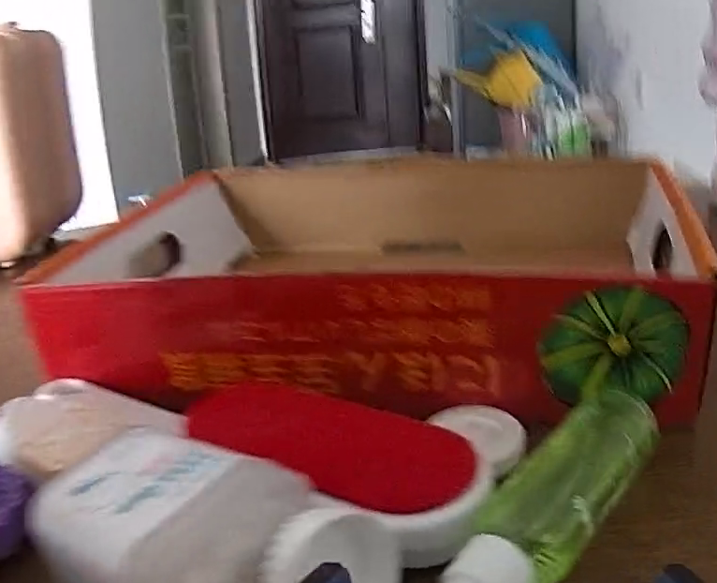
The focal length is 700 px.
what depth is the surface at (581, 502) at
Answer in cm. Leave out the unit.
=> 19.6
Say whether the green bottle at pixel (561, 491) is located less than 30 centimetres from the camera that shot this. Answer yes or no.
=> Yes
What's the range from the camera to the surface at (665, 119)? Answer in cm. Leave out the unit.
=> 154.9
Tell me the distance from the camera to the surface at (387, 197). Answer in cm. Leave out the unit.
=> 49.2
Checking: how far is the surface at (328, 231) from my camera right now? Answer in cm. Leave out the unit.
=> 51.1
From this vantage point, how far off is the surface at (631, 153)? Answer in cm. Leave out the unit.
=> 188.8
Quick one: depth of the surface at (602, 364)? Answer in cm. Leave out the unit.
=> 25.6
